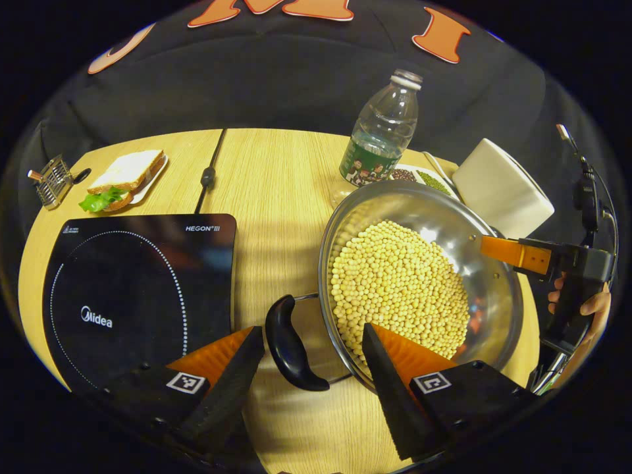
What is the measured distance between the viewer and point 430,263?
0.808ft

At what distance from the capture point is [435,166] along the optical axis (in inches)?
17.53

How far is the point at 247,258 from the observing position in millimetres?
228

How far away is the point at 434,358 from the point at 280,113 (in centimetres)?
52.5

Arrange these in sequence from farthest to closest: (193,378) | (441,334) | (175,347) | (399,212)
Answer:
1. (399,212)
2. (441,334)
3. (175,347)
4. (193,378)

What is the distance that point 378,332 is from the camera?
5.05 inches

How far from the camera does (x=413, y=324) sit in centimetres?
19.9

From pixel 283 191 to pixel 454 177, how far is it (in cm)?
39.8

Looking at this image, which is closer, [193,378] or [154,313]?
[193,378]

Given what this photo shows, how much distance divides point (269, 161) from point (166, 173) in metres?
0.186

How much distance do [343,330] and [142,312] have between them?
18.4cm

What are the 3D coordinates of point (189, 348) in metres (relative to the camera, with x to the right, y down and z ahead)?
(-0.097, 0.098, 0.119)

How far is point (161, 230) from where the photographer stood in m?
0.170

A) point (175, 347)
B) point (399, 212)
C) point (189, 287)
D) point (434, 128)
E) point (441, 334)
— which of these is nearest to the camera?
point (175, 347)

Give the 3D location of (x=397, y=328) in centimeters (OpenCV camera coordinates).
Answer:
(8.8, 11.0, 19.4)

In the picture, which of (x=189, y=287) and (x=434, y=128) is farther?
(x=434, y=128)

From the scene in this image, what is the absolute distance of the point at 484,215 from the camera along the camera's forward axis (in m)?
0.315

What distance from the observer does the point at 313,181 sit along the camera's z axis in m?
0.328

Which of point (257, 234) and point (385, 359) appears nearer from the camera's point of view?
point (385, 359)

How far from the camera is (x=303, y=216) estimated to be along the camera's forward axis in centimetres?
28.2

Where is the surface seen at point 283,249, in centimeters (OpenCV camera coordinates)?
(-3.8, 1.7, 24.5)

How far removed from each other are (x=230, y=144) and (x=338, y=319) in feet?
1.277

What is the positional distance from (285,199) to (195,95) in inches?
14.36
